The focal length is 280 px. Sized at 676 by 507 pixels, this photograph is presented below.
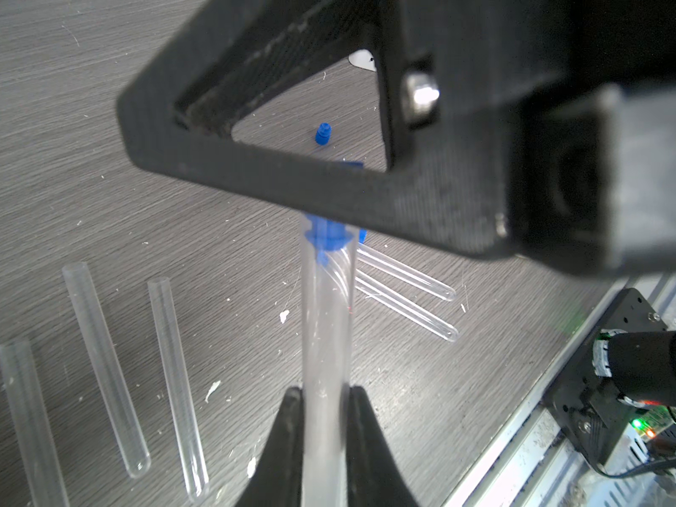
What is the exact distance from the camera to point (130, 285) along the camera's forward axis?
8.60 inches

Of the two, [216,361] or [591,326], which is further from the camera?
[591,326]

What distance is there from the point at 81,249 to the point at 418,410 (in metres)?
0.312

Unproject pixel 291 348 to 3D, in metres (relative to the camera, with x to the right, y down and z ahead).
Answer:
(-0.040, 0.076, 0.243)

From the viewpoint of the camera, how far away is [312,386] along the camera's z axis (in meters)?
0.085

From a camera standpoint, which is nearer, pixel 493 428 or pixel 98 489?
pixel 98 489

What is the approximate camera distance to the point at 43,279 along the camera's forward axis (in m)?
0.201

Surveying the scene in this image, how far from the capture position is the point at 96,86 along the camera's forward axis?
25.7 centimetres

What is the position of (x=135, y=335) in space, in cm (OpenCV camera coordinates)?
(-15.7, 5.9, 21.1)

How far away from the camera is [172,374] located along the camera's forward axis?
8.30 inches

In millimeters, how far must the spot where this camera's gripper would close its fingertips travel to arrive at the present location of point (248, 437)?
158

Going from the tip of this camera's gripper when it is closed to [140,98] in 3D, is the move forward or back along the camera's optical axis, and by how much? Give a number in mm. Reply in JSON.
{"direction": "back", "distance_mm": 41}

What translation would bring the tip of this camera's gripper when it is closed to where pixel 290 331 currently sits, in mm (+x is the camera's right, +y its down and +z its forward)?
(-35, 16, 151)

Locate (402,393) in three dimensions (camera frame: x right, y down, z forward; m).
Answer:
(0.057, 0.117, 0.262)

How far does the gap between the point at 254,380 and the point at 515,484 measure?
0.814 ft

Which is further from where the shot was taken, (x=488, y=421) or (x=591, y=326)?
(x=591, y=326)

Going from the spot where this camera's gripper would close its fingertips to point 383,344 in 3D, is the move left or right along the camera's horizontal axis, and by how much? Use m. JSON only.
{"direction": "right", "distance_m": 0.048}

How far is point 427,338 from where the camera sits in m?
0.285

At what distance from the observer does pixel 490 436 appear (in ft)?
0.906

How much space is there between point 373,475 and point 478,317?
0.929 feet

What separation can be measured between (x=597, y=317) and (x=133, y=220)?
504 millimetres

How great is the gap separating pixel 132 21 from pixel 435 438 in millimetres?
502

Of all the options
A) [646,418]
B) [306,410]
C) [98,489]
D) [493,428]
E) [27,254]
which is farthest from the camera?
[646,418]

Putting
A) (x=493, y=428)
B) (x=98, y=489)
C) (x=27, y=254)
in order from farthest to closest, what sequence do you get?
(x=493, y=428), (x=27, y=254), (x=98, y=489)

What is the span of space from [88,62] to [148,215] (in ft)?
0.564

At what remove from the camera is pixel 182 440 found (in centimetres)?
20.2

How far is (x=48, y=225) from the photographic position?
0.212m
